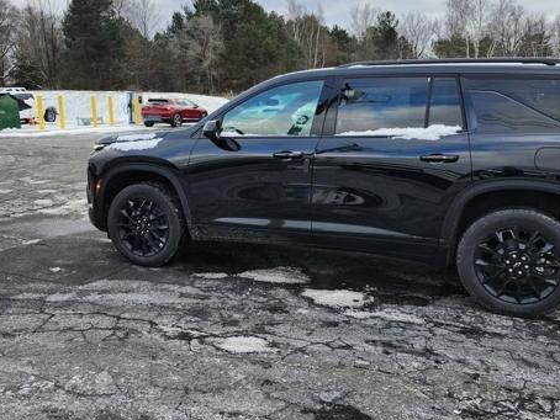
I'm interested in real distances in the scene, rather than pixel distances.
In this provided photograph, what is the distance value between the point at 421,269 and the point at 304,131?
1.68 meters

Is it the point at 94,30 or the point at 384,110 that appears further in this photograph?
the point at 94,30

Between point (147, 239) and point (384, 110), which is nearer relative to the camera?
point (384, 110)

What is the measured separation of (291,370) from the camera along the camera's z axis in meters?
3.03

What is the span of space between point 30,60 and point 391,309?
68.8m

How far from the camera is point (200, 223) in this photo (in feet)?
14.9

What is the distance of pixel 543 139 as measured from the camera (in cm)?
351

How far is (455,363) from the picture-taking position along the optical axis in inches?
122

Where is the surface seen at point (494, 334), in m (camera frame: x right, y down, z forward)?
(1.38, 0.80, 3.48)

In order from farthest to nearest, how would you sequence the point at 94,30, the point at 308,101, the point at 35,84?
the point at 35,84, the point at 94,30, the point at 308,101

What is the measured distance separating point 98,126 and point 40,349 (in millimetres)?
24907

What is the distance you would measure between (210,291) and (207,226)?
58 cm

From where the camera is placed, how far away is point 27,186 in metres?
9.33

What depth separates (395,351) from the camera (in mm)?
3254

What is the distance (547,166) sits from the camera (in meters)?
3.48

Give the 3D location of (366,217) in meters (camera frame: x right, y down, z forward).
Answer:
(0.65, 0.05, 3.97)

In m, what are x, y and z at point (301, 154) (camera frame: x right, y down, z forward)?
(0.17, -0.43, 4.07)

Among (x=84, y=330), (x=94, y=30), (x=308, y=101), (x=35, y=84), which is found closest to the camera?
(x=84, y=330)

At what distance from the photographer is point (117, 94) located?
3959 cm

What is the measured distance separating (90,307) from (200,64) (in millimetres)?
53620

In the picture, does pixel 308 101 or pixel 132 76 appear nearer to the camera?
pixel 308 101

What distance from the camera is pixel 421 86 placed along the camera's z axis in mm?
3855

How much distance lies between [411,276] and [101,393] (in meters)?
2.71
